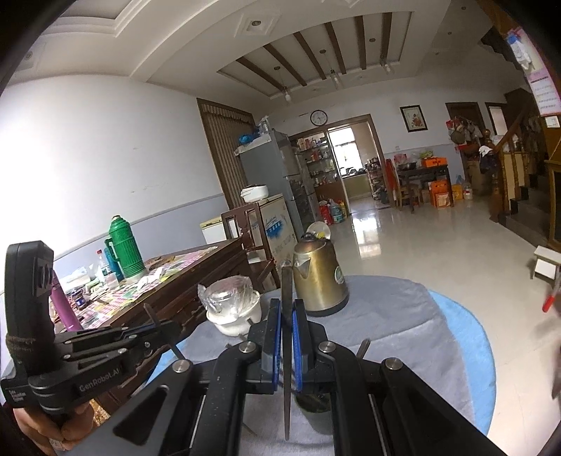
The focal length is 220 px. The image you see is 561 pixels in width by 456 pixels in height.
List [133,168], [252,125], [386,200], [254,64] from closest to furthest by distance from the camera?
1. [133,168]
2. [254,64]
3. [252,125]
4. [386,200]

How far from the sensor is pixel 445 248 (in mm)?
1827

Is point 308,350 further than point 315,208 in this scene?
No

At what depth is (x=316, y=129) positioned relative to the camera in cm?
410.0

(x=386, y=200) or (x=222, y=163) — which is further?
(x=386, y=200)

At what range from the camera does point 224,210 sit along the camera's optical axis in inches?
103.68

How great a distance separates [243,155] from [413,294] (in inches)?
120.17

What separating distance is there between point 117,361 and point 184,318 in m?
0.72

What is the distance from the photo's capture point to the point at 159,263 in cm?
111.4

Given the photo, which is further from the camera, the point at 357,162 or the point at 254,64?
the point at 357,162

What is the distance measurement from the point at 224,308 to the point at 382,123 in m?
4.58

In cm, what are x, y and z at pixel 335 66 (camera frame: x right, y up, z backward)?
(84.7, 301.1, -257.6)

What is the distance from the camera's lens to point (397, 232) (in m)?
2.70

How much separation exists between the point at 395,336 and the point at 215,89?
3460 mm

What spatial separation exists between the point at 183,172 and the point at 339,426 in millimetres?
2442

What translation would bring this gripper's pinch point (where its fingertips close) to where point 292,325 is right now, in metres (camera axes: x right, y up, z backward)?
(0.003, -0.002, 0.027)

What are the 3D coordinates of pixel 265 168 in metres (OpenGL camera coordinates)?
(-0.261, 1.133, -2.942)

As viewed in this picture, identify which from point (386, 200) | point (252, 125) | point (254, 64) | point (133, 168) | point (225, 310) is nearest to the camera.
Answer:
point (225, 310)

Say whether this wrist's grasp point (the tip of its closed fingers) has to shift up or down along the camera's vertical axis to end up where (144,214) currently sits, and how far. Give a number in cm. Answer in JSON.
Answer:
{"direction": "up", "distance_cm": 32.4}

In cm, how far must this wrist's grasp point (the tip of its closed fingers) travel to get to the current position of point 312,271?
45.4

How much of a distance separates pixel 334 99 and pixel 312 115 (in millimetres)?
620

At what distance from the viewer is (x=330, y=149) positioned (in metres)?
4.25

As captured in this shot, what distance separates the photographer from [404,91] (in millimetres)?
3052

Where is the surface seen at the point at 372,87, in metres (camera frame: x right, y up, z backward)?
(1.832, 3.320, -3.280)

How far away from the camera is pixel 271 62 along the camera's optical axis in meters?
2.21

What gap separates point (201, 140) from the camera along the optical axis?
2.35 meters

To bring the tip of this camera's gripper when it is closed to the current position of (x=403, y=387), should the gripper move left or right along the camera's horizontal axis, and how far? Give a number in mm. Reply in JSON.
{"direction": "right", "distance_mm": 37}
